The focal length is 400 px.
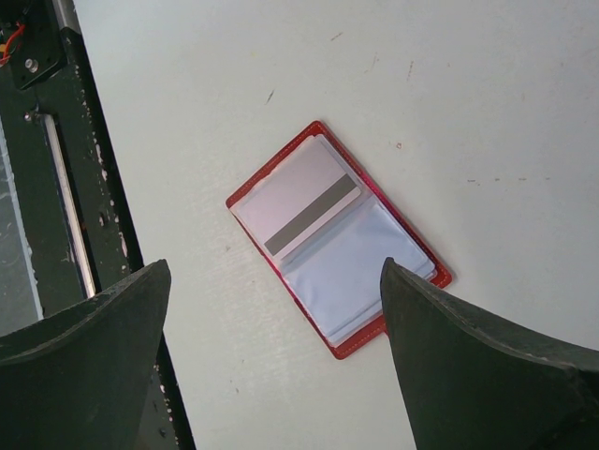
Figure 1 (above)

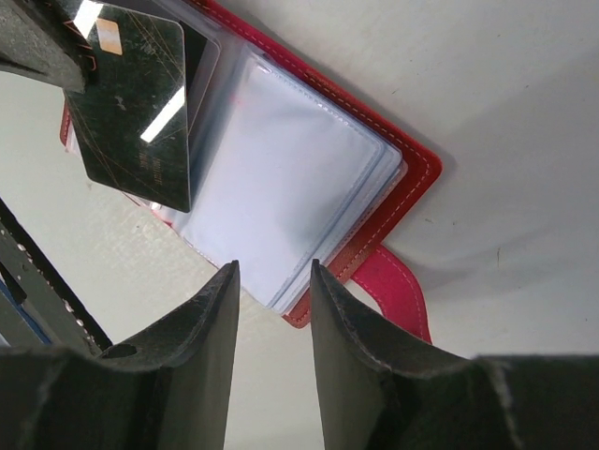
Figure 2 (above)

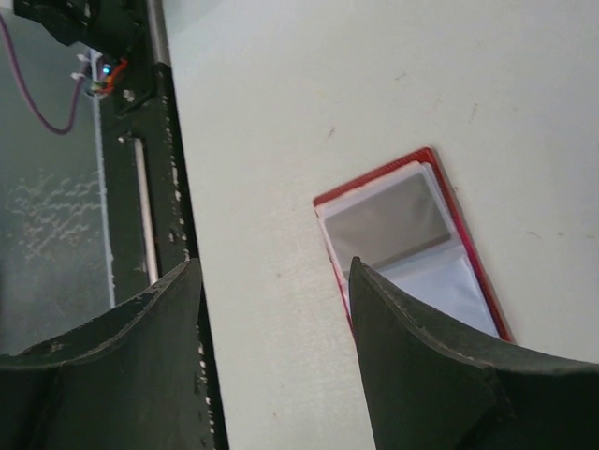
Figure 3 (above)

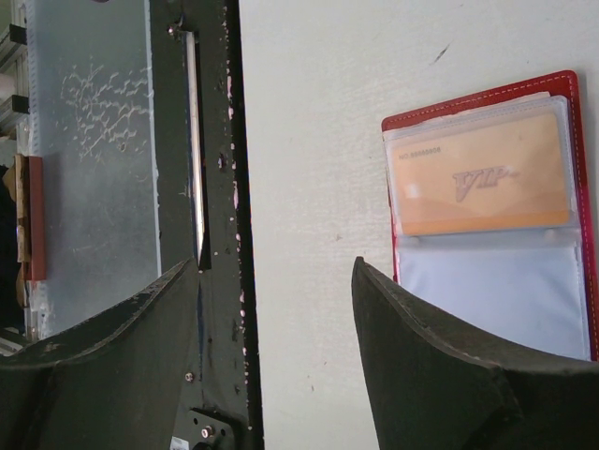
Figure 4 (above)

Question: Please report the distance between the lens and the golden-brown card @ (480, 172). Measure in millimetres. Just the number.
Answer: 222

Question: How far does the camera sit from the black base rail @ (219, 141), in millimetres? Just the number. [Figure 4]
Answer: 369

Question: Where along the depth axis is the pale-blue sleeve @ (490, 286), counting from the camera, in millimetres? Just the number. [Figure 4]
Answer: 225

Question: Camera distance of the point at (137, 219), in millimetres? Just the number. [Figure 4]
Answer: 453

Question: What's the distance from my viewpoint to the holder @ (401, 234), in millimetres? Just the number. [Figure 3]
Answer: 303

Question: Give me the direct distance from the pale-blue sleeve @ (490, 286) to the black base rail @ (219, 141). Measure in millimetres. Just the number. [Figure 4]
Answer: 254

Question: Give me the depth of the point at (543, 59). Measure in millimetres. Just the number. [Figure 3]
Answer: 284

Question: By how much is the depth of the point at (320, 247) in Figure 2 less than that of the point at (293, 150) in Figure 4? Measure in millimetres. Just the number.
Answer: 159

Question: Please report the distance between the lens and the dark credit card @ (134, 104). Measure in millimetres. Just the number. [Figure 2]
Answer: 145

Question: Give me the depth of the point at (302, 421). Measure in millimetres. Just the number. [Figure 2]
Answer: 229

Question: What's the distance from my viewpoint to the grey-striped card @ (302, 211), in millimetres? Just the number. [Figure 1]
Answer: 315

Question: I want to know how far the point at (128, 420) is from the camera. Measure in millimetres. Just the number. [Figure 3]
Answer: 75

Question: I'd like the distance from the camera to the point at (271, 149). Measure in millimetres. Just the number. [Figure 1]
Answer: 338

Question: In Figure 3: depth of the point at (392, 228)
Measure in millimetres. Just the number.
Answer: 307

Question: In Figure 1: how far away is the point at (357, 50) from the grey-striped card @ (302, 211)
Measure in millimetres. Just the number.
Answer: 135

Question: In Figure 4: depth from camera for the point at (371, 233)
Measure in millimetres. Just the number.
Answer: 278

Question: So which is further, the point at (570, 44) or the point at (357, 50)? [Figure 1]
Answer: point at (357, 50)

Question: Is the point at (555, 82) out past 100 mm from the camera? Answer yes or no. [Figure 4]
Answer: yes

